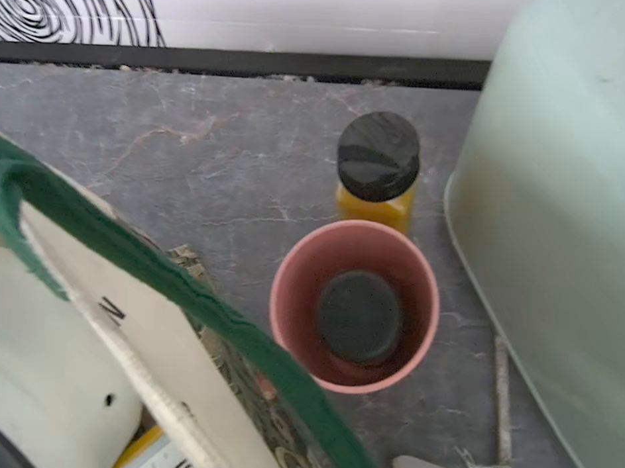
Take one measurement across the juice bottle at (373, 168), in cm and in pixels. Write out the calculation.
Physical size ~ 4.2 cm
Edge pixels: (336, 163), (418, 176)
Apparent size = sqrt((418 - 336)**2 + (176 - 163)**2) = 83 px
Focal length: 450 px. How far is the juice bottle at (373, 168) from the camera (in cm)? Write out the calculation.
Distance from the camera = focal length * physical size / apparent size = 450 * 4.2 / 83 = 22.8 cm
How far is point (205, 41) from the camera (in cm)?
42.8
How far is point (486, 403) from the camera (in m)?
0.28
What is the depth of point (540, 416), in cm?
27.1
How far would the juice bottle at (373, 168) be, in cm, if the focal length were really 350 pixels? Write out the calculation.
Distance from the camera = focal length * physical size / apparent size = 350 * 4.2 / 83 = 17.7 cm
